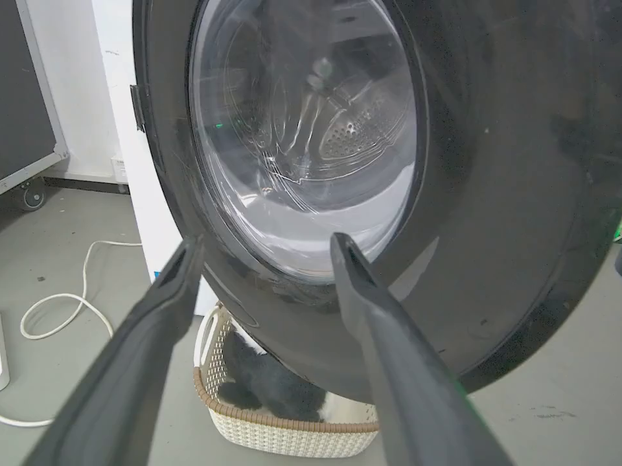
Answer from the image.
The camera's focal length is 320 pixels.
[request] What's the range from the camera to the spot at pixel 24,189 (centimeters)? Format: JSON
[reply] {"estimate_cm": 95.2}
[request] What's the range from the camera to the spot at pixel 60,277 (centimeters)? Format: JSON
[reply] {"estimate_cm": 75.6}
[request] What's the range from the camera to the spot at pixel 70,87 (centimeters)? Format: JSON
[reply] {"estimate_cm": 93.8}
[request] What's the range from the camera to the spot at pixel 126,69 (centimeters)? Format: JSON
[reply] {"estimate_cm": 39.6}
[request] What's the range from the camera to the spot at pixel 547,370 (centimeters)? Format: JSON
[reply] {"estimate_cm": 68.5}
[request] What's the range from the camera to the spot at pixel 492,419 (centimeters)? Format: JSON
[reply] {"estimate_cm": 57.9}
